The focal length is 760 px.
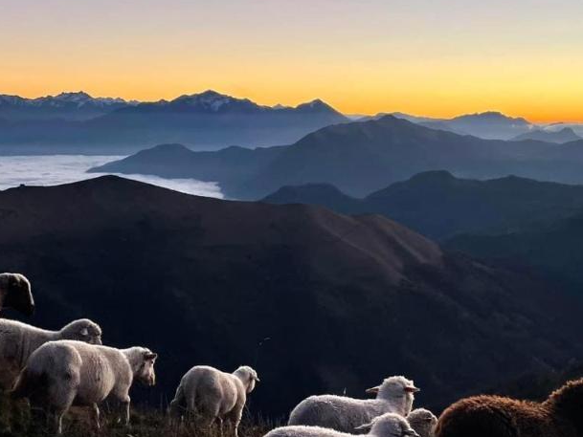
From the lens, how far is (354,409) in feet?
35.3

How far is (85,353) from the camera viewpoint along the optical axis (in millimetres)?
12031

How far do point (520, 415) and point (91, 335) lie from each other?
9.62 metres

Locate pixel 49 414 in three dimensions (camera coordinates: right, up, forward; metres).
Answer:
(-3.47, -2.82, 10.83)

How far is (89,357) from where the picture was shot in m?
12.0

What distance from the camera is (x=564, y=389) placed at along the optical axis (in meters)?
8.50

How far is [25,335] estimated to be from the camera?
13.6 meters

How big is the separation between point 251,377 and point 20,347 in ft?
17.3

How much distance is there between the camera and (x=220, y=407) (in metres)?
14.5

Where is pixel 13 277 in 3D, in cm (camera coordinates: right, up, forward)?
(-449, -98, 1244)

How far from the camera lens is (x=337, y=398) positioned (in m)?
10.9

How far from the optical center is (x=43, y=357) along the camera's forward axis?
11.1m

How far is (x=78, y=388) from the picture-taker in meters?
11.7

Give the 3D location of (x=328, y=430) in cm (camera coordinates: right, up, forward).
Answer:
(38, -219, 771)
